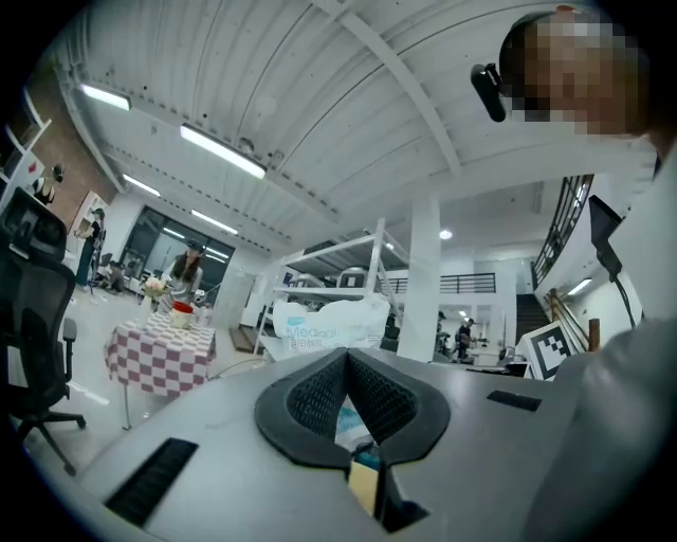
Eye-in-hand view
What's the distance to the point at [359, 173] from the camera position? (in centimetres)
Close to 182.7 cm.

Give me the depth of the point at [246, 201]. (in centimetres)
281.4 cm or so.

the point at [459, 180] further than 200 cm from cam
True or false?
false

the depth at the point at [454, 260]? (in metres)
Estimated at 6.172 m.

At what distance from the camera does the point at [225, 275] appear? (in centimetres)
That's 406.4 cm.

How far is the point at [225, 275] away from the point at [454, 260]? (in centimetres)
851.9 cm or so.

